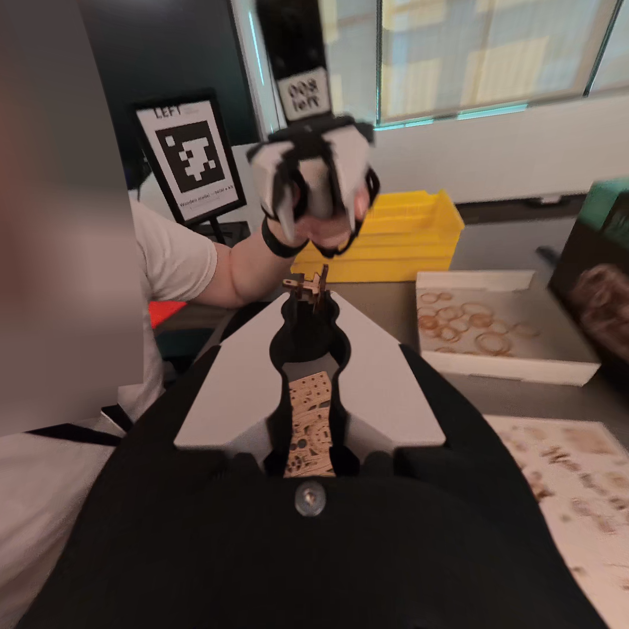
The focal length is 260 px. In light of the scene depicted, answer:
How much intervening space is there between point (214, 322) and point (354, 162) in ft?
4.374

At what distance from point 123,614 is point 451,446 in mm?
66

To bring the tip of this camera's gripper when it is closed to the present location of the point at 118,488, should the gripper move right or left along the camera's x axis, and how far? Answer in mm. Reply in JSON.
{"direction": "left", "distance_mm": 39}

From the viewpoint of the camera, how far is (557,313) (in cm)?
34.3

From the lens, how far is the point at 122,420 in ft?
0.991

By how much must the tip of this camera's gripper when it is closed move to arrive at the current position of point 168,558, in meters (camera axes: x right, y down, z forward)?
(-0.022, 0.053, -0.110)

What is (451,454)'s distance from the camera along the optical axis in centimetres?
6.1

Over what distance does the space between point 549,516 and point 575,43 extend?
317.9 centimetres

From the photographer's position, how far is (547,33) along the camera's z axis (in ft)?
6.164

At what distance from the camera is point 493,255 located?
51.5 centimetres

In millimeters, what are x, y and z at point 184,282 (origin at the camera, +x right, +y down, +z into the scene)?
(-193, -47, 393)

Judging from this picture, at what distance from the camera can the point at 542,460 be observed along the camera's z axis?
233 millimetres

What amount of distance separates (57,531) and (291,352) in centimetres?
28.1

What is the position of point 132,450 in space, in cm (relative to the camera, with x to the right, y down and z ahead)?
(-4.3, 3.2, 6.2)

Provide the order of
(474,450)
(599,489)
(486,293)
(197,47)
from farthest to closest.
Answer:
1. (197,47)
2. (486,293)
3. (599,489)
4. (474,450)

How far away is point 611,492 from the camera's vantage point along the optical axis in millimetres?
205

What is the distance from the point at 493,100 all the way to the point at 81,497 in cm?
316.3

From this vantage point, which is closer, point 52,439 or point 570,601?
point 570,601

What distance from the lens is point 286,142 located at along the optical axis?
7.89 inches

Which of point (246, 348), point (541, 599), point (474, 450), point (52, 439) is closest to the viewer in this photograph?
point (541, 599)

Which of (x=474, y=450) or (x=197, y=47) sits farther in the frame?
(x=197, y=47)

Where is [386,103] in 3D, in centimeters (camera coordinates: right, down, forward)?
(61.4, -181.4, 226.4)

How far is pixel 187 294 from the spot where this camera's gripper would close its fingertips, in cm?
32.6

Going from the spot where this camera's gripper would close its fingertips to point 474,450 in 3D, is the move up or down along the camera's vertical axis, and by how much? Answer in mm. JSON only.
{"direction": "down", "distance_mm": 45}

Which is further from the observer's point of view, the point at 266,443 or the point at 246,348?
the point at 246,348

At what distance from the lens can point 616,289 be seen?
269mm

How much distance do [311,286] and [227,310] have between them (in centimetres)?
39.5
